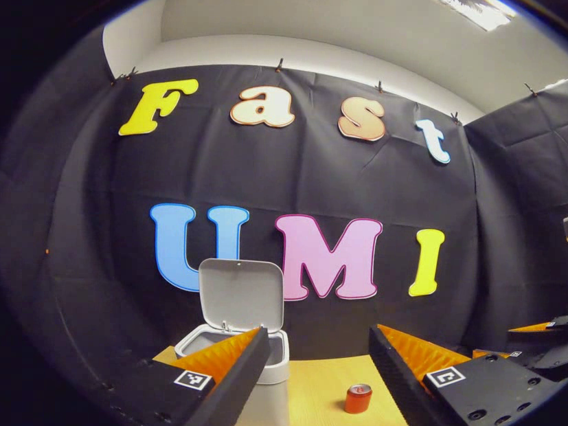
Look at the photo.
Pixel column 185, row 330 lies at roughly 63.4cm from the camera.
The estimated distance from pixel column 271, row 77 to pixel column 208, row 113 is 32.2cm.
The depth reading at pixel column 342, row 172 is 72.2cm.
